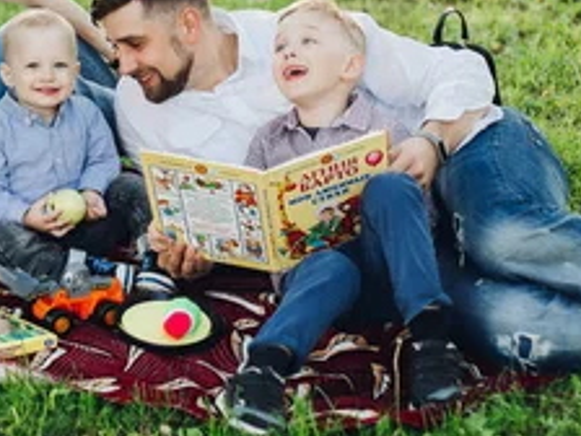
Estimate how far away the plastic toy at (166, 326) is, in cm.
379.5
